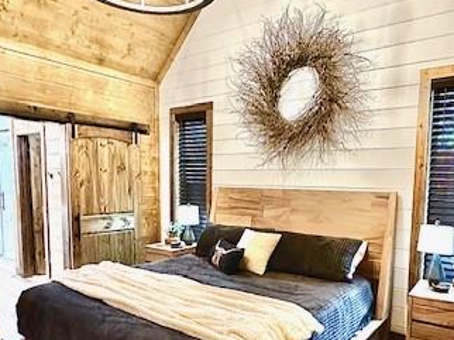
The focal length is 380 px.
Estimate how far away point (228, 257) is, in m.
3.225
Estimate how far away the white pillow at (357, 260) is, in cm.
313.5
